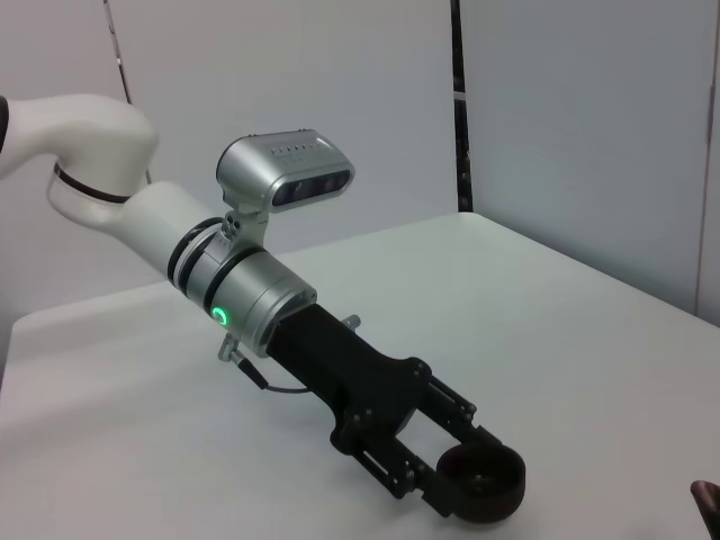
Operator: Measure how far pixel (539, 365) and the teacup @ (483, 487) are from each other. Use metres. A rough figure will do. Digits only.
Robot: 0.18
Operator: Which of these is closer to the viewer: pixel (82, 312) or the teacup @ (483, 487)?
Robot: teacup @ (483, 487)
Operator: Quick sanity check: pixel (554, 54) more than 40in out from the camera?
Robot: no
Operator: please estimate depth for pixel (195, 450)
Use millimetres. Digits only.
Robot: 514
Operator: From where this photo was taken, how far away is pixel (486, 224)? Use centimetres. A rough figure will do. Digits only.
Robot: 92
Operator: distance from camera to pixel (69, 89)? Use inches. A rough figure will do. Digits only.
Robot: 28
